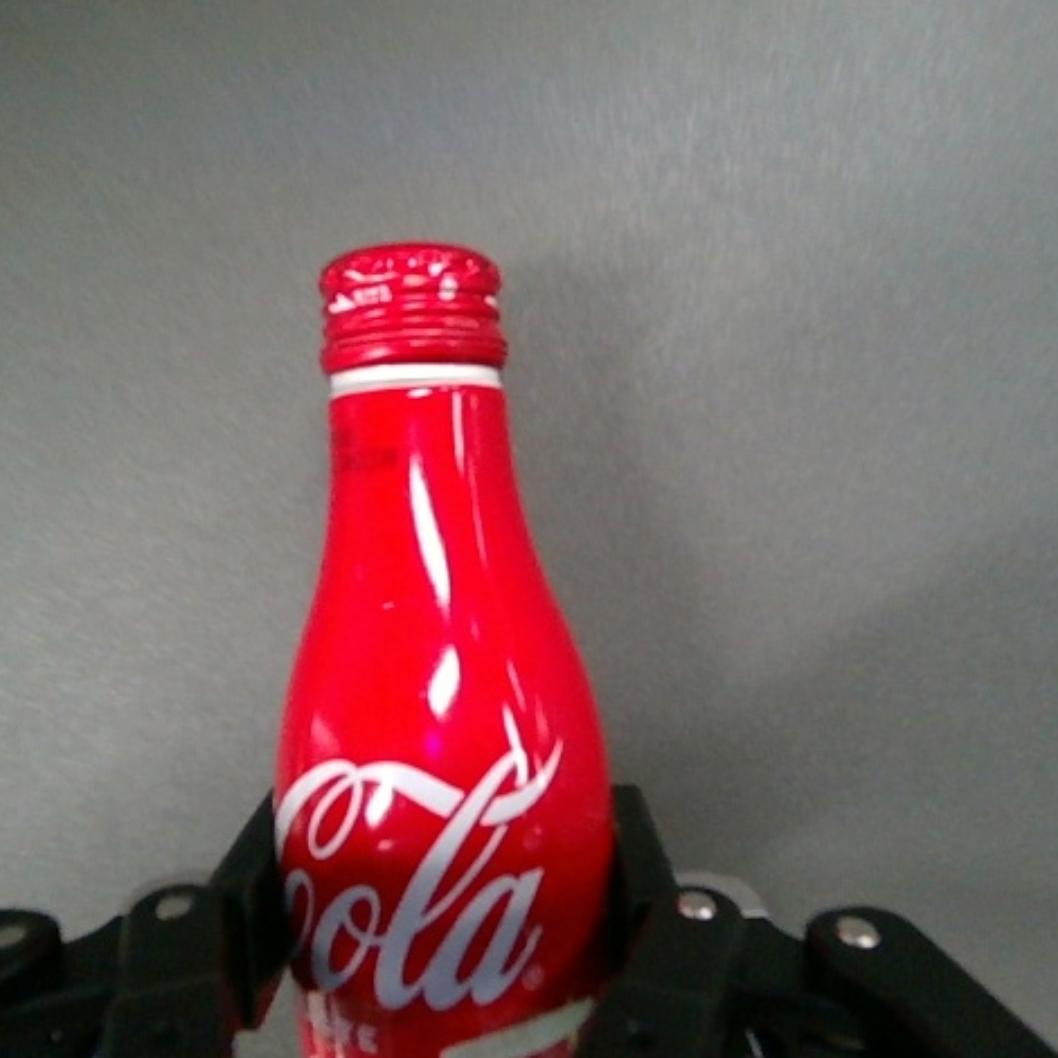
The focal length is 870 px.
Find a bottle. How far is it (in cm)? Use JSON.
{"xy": [442, 784], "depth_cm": 10.8}
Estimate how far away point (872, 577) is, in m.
0.163
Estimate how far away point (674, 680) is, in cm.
16.6
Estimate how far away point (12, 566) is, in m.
0.174
